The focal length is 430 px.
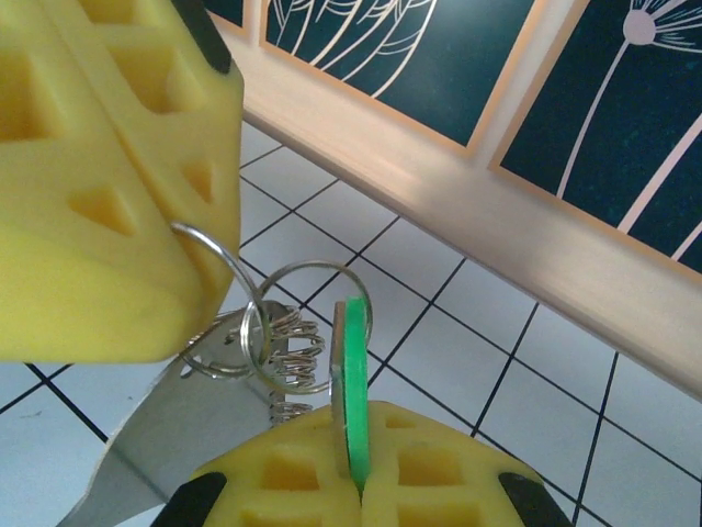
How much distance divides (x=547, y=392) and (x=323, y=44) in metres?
0.473

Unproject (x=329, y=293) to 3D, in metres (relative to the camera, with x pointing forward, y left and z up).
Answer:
(0.457, 0.022, -0.027)

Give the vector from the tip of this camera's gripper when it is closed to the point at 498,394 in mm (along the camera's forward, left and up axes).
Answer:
(325, -141, -88)

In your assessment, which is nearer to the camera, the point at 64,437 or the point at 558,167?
the point at 64,437

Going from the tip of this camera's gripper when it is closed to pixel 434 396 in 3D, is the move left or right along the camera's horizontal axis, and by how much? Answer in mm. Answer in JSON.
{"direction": "right", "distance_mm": 76}

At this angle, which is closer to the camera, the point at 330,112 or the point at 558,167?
the point at 558,167

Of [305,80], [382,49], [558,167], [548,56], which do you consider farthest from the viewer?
[305,80]

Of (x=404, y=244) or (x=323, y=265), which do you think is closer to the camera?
(x=323, y=265)

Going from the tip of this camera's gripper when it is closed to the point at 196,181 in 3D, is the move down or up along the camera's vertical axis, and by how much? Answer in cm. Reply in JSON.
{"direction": "up", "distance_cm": 4.6}

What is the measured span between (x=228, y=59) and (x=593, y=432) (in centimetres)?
46.7

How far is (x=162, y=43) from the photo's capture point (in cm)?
6.2

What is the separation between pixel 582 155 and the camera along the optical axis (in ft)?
1.425

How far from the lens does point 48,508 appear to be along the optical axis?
284 mm

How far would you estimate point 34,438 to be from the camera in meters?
0.309

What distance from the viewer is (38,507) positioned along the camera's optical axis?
0.283 meters

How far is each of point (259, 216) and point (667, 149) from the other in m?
0.418

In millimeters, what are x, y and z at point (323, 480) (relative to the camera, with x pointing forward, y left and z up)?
(63, 4, -31)

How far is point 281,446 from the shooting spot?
72 millimetres

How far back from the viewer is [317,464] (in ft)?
0.225

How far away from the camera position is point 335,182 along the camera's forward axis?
587mm

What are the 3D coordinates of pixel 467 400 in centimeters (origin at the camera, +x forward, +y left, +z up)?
(40.7, -11.0, -12.4)

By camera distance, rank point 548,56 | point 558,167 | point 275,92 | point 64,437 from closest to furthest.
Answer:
point 64,437 < point 548,56 < point 558,167 < point 275,92

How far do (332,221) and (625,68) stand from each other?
1.078 ft

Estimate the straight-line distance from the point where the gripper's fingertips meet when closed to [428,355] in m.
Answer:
0.351

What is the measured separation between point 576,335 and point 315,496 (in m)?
0.510

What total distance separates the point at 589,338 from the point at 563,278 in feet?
0.246

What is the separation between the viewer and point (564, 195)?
0.465 meters
